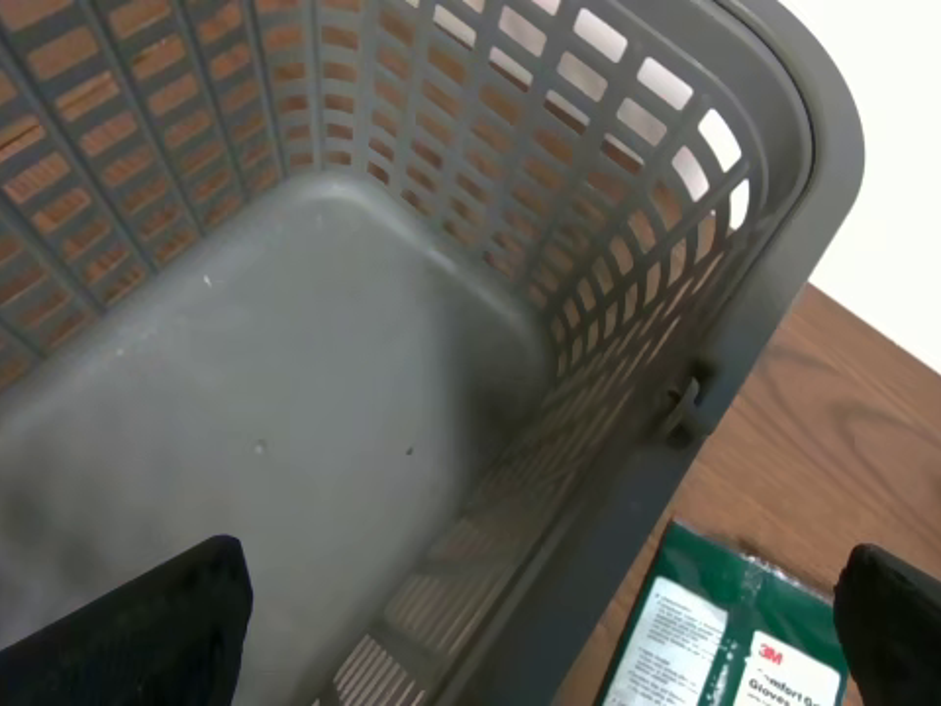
**Question:** What translation, sideways and vertical only, points the jaws at the green packet at (730, 634)? (Unit: centimetres) No need to be exact. Use a full sentence.
**Answer:** To face the green packet at (730, 634) head-on, the hand should translate 12 cm right and 27 cm down.

**Question:** Along the direction of approach, how far does the green packet at (730, 634) lie ahead of the tips? (Unit: centimetres) No need to be exact. Use a full sentence.
**Answer:** The forward offset of the green packet at (730, 634) from the gripper's fingertips along the gripper's pointing direction is 21 cm.

**Question:** The grey plastic basket at (512, 193) — how far ahead of the fingertips along the approach axis? (Unit: centimetres) No need to be exact. Use a full sentence.
**Answer:** The along-axis distance from the fingertips to the grey plastic basket at (512, 193) works out to 31 cm.

**Question:** Which way, and how far, should the hand shift sideways to be centered on the grey plastic basket at (512, 193)? (Unit: centimetres) No need to be exact. Use a full sentence.
**Answer:** Laterally, the grey plastic basket at (512, 193) lies away from the gripper tips by 2 cm left.

